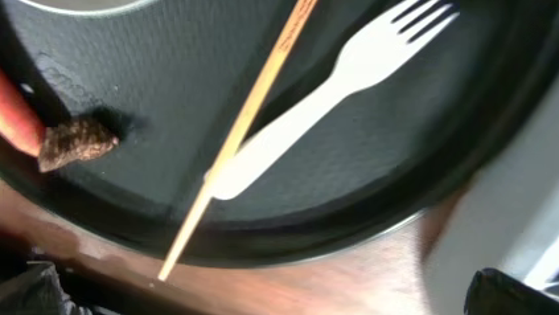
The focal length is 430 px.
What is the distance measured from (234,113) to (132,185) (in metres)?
0.091

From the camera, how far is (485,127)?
0.682 ft

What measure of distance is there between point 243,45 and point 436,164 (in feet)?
0.387

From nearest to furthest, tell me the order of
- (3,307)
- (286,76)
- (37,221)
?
(3,307), (286,76), (37,221)

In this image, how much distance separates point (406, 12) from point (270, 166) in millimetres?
111

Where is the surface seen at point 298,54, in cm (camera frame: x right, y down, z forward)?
(0.9, -5.3, 21.7)

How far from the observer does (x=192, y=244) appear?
284 millimetres

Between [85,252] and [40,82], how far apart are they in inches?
5.35

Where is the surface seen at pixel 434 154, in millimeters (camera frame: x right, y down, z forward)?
(81, -2, 228)

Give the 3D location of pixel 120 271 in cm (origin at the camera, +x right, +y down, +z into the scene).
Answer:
(-12.0, 8.6, 32.6)

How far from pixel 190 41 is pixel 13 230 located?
8.76 inches

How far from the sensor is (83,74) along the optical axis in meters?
0.245

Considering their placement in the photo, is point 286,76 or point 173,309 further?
point 173,309

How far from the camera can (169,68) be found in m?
0.233

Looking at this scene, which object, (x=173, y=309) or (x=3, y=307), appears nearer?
(x=3, y=307)

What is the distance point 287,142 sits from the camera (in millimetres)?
233

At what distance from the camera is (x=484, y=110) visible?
0.208m

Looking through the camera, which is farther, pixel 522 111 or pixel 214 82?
pixel 214 82

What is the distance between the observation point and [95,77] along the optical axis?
24.5cm

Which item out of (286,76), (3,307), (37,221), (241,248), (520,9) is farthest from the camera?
(37,221)

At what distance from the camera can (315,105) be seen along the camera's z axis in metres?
0.218

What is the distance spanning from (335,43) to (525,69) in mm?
87

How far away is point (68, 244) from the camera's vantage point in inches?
12.68
